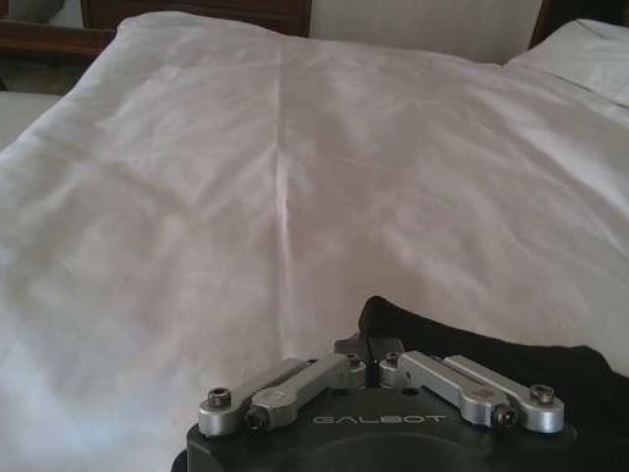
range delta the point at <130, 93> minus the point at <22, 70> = -74.2 inches
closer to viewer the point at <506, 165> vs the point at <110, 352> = the point at <110, 352>
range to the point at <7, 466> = 8.8 inches
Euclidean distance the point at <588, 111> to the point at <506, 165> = 16.6 inches
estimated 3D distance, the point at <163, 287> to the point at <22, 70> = 110.7 inches
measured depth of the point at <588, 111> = 34.3 inches
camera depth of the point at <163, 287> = 12.6 inches
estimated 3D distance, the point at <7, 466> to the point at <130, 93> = 22.5 inches
